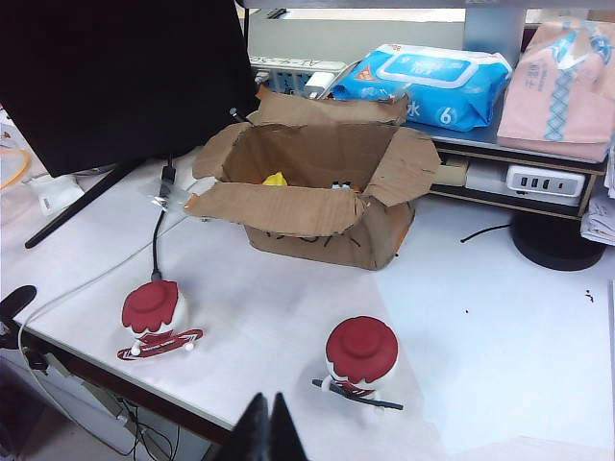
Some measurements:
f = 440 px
What's the depth of the guitar doll at [360, 356] in this frame (millimeters)? Roughly is fine. Just the number.

377

what depth is the snowboard doll at [155, 311] at
Give it in millimeters. Roughly is fine. Just the number.

451

Which object, the surface at [143, 85] or the wipes pack at [432, 81], has more distance to the camera?

surface at [143, 85]

